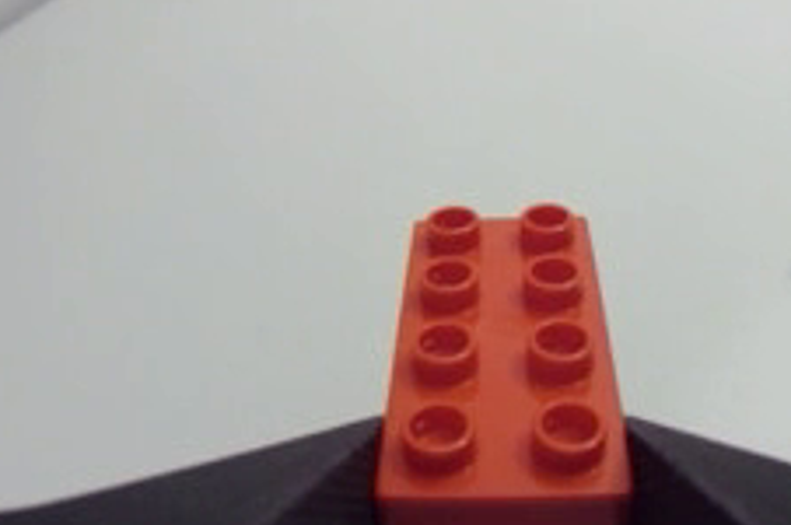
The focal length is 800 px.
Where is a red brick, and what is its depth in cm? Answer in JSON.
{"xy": [509, 386], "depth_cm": 10.7}
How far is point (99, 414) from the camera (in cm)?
23.2
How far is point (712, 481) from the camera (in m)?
0.071
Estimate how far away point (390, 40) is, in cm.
34.8
